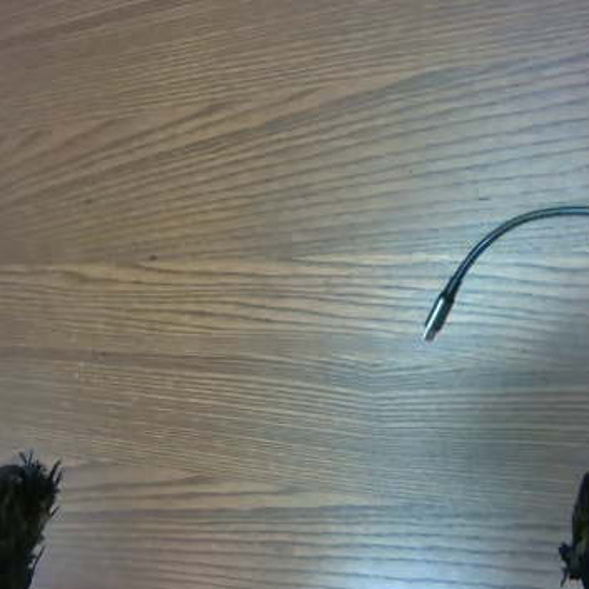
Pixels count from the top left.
Operator: whats the distance to the silver-tipped plug from the gripper fingers
(Unit: mm) Just the number.
Robot: 267
